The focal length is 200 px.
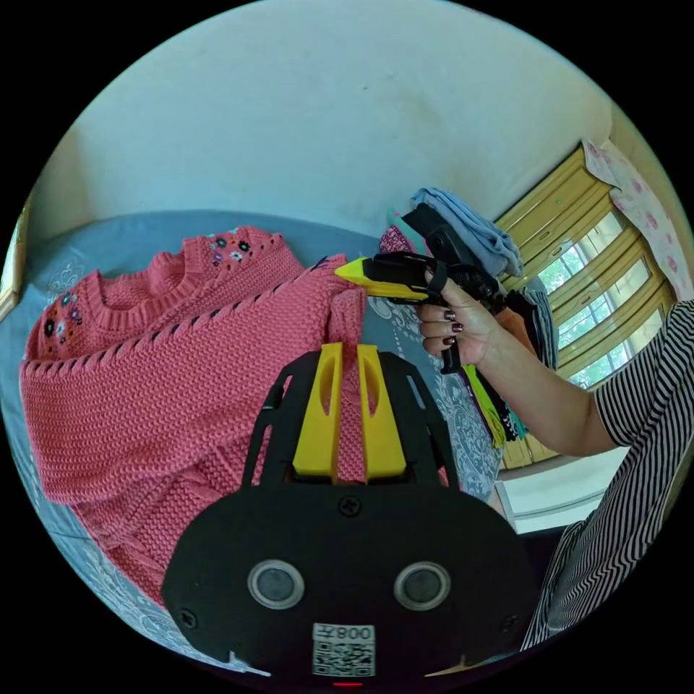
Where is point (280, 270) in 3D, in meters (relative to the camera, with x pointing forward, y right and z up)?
(0.414, -0.150, 0.184)

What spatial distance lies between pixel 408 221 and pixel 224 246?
0.715 m

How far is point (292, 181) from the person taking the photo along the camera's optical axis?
1.622ft

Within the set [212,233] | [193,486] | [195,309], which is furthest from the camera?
[212,233]

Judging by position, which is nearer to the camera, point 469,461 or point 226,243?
point 226,243

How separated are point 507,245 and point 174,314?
2.953 ft

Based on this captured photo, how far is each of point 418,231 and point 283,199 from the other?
0.535 meters

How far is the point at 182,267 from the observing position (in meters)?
0.300

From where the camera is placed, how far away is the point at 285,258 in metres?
0.435

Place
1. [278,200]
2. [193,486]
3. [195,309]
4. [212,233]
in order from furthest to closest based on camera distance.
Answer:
[278,200]
[212,233]
[195,309]
[193,486]

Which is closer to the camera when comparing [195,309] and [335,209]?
[195,309]

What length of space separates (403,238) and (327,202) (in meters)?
0.343

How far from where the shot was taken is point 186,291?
28.6 centimetres

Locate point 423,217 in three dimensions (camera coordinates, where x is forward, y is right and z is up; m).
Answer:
(0.678, 0.301, 0.544)

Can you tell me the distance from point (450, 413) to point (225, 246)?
78.9 cm

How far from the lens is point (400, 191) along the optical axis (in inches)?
28.60

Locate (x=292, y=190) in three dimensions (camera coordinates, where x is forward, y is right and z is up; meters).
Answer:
(0.527, -0.186, 0.537)

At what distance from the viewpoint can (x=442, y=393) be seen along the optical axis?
63.2cm

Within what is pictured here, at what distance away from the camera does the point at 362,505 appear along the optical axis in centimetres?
4.7

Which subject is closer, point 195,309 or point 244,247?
point 195,309

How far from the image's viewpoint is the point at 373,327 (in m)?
0.586

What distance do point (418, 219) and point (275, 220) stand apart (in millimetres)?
553

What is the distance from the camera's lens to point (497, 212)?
4.013 feet
